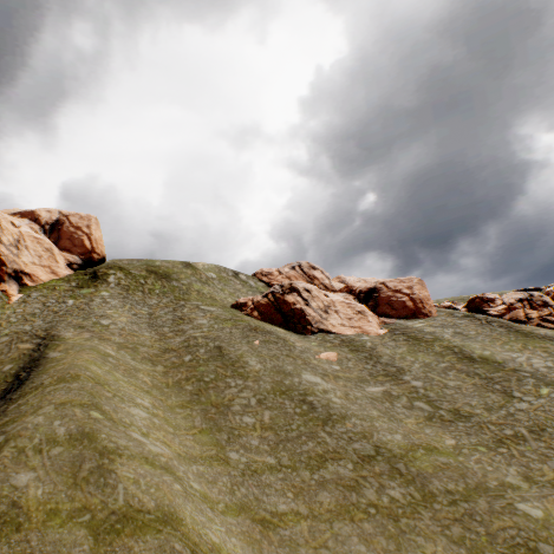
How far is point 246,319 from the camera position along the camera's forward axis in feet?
140

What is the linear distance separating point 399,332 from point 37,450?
3663 centimetres

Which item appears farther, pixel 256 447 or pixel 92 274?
pixel 92 274

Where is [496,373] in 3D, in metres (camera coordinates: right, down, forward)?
(17.43, 7.99, 31.71)

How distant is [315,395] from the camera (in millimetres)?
26667

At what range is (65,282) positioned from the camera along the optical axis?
154 ft

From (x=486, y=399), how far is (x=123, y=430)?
82.3 feet

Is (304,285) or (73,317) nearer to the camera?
(73,317)

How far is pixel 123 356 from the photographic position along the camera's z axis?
29515mm

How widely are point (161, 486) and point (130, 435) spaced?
3841 mm

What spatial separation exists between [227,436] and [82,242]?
148 ft

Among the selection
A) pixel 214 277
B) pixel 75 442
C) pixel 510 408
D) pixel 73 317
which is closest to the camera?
pixel 75 442

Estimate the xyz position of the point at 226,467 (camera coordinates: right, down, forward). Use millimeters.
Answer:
(-2656, 9897, 18532)

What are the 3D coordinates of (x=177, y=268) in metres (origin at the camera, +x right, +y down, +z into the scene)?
(-15.95, -1.06, 59.03)

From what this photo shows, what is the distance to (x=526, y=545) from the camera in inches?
642

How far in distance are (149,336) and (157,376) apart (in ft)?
30.2

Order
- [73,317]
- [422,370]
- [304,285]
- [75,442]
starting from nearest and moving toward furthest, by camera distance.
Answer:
[75,442], [422,370], [73,317], [304,285]

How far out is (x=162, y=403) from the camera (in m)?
23.8

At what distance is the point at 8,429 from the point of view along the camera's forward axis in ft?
51.5

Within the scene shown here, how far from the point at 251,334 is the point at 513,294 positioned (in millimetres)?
37210

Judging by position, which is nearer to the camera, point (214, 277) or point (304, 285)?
point (304, 285)

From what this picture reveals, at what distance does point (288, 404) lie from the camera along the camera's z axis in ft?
83.4

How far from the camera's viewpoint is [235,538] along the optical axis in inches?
555
